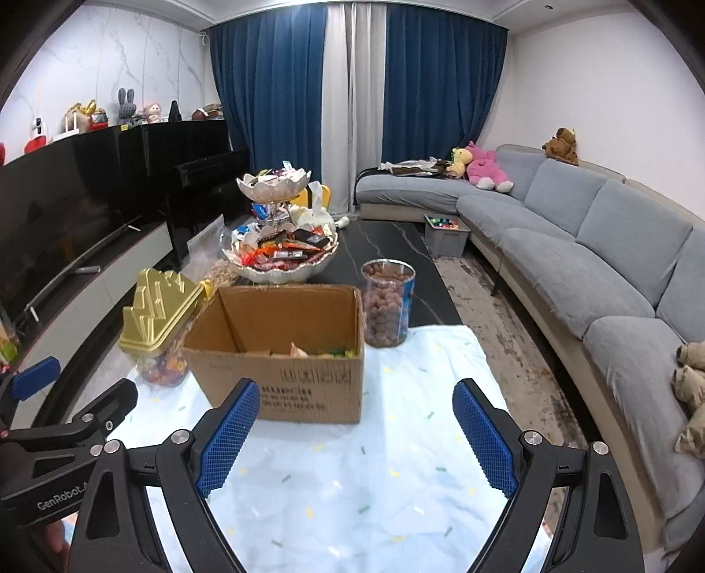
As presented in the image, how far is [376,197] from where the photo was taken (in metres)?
1.86

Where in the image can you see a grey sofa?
(594, 264)

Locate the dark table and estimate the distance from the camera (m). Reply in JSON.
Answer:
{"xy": [383, 246], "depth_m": 0.920}

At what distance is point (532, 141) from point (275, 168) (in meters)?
2.50

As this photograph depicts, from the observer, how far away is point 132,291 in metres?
1.17

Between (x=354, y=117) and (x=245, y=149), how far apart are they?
1.09 metres

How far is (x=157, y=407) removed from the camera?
367 millimetres

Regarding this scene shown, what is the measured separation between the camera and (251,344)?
475 millimetres

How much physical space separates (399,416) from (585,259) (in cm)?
116.0

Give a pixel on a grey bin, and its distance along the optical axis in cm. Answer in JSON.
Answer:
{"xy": [445, 233], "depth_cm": 167.9}

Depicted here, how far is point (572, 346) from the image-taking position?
0.73 meters

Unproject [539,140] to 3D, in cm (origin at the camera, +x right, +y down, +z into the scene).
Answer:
(163.8, -145.8, 168.5)

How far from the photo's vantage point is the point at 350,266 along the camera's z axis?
0.79 meters

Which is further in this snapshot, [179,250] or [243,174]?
[243,174]

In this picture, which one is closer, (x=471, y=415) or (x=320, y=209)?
(x=471, y=415)

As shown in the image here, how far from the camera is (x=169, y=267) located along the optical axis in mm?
1543

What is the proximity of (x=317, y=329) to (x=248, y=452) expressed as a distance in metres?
0.23

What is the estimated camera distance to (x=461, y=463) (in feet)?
1.04

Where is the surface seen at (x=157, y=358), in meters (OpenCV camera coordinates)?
(-0.346, 0.095, 0.372)

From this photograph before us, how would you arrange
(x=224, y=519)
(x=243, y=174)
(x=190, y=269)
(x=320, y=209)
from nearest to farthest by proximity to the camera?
1. (x=224, y=519)
2. (x=190, y=269)
3. (x=320, y=209)
4. (x=243, y=174)
